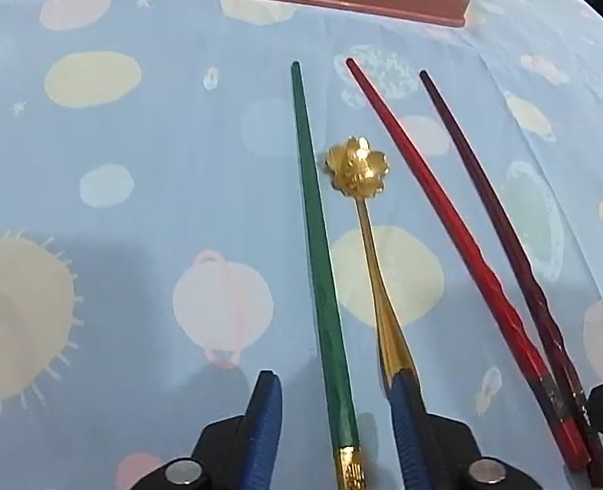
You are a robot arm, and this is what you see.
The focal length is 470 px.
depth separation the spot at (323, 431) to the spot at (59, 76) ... 79 millimeters
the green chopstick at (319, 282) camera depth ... 171 millimeters
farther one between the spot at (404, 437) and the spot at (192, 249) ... the spot at (192, 249)
